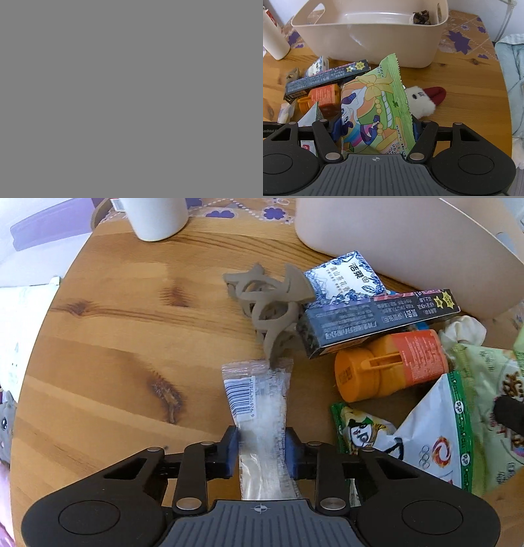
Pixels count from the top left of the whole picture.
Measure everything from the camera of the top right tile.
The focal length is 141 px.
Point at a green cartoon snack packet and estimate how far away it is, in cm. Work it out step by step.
Pixel: (377, 110)
Edges: (341, 114), (408, 103)
Size in the image = sqrt((408 - 341)**2 + (114 - 103)**2) = 68 px
Real size ~ 5.3 cm
Depth = focal length * real size / size in the image = 141 * 5.3 / 68 = 11.0 cm
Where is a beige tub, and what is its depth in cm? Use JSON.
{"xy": [371, 24], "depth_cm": 18.8}
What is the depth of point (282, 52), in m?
0.323
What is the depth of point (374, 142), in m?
0.097
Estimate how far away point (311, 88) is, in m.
0.216
